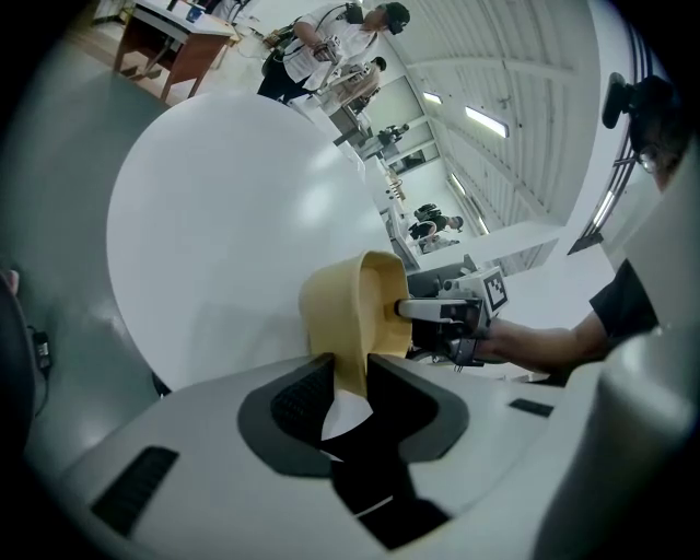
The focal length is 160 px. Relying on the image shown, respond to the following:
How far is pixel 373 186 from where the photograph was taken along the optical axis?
352.5 cm

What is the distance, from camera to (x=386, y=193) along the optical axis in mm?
3656

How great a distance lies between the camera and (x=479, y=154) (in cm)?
245.4

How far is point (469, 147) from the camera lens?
104.23 inches

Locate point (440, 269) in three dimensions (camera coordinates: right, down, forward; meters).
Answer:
(0.827, -0.081, 1.410)

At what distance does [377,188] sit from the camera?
11.711 ft

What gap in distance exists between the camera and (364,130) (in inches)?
91.94

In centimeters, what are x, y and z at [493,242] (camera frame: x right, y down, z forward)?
(165.5, -41.8, 153.4)

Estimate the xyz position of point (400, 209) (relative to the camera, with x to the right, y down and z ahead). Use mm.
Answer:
(1318, -1796, 4017)

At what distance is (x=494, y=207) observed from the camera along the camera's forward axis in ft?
10.716

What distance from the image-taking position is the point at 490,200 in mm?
3353

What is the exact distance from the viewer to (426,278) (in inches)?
57.44
